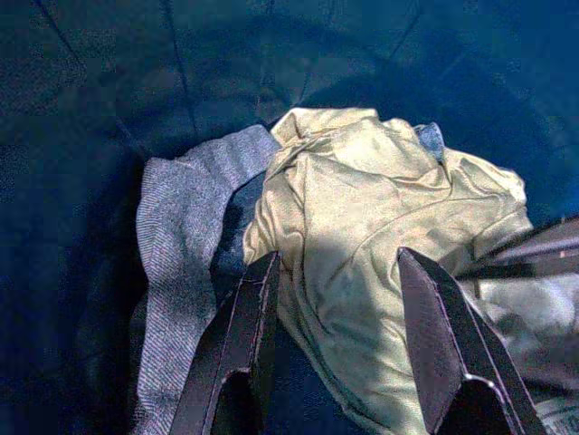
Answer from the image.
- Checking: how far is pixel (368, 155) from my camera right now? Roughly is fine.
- ~218 mm
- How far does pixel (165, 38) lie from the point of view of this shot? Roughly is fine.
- ~149 mm
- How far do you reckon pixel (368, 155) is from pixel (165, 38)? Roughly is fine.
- ~124 mm
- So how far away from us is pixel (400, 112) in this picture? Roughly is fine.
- ~265 mm
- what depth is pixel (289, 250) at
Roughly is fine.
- ~189 mm
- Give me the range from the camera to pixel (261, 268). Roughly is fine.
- ~96 mm
